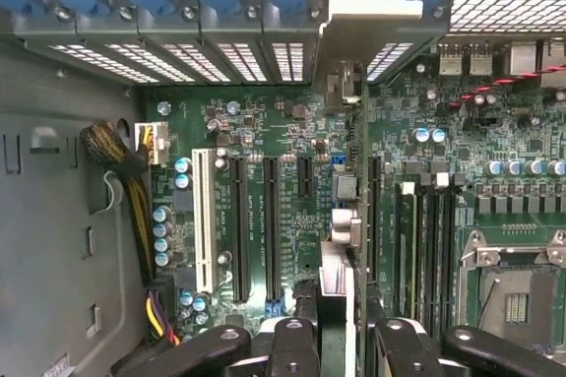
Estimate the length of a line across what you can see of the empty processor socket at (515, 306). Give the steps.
Real span ≈ 4.5 cm
Edge pixels: (485, 305), (553, 309)
Span in the image = √((553 - 485)² + (309 - 305)²) = 68 px
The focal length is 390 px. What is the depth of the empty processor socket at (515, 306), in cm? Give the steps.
Depth = focal length × real span / span in the image = 390 × 4.5 / 68 = 25.8 cm
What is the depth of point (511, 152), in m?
0.24
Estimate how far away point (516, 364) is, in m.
0.09
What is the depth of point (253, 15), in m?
0.13
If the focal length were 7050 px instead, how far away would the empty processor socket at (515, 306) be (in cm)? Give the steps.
Depth = focal length × real span / span in the image = 7050 × 4.5 / 68 = 466.5 cm
